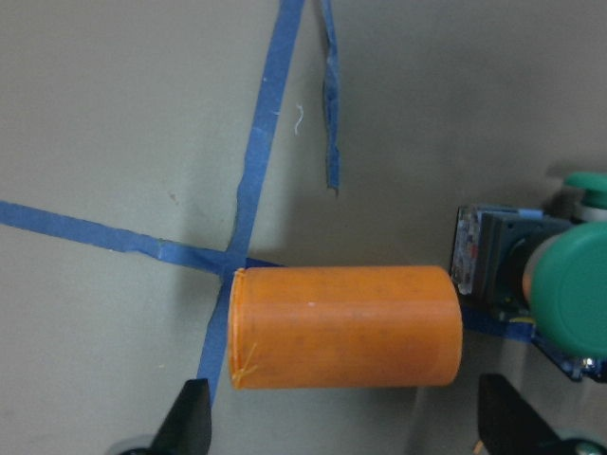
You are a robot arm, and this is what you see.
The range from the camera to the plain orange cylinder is 15.1 centimeters.
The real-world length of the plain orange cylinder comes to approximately 8.1 centimeters.
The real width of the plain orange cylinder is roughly 4.4 centimeters.
